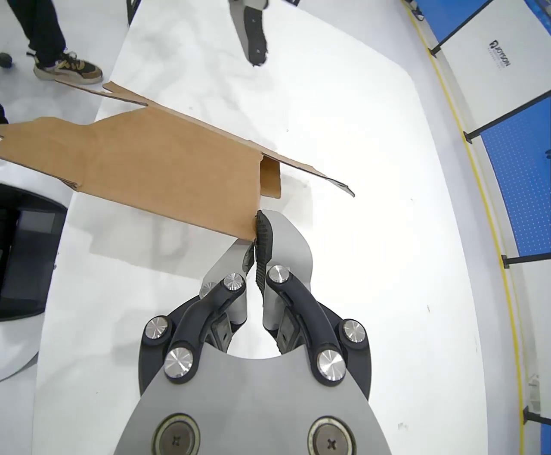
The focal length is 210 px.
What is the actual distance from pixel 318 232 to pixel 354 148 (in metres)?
0.17

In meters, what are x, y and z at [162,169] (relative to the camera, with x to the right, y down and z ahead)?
(-0.056, -0.033, 0.123)

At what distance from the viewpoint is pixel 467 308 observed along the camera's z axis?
325mm

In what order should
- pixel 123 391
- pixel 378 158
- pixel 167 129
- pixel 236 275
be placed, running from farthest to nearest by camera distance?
pixel 378 158 > pixel 123 391 > pixel 167 129 > pixel 236 275

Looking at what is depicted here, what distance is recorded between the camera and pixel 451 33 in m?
2.07

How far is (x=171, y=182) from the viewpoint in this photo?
0.12 metres

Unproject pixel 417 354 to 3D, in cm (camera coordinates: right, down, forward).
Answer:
(22.4, 17.6, 26.3)

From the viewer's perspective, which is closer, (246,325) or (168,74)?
(246,325)

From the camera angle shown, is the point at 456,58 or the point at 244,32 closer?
the point at 244,32

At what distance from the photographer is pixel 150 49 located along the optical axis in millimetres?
247

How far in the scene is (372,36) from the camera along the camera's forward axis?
1.90m

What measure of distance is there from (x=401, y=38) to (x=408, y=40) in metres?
0.13

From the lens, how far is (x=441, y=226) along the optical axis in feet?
1.16

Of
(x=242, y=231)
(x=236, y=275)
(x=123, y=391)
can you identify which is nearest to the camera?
(x=236, y=275)

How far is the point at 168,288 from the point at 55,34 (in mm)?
1186

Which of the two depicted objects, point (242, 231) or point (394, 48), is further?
point (394, 48)

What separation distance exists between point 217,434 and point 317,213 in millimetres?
240

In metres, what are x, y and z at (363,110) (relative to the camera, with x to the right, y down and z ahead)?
(0.194, -0.209, 0.352)

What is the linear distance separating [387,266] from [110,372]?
32.8 cm

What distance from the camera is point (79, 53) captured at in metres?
0.91

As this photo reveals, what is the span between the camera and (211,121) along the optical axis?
24.6 centimetres

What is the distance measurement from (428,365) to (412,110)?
1.601ft

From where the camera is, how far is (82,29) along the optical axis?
0.94 meters
